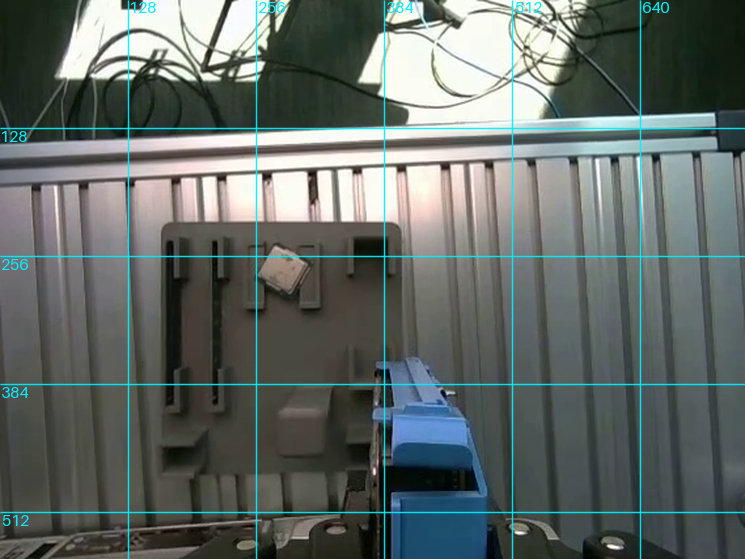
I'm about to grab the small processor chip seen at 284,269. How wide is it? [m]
0.036 meters
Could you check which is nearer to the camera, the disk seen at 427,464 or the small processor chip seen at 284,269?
the disk
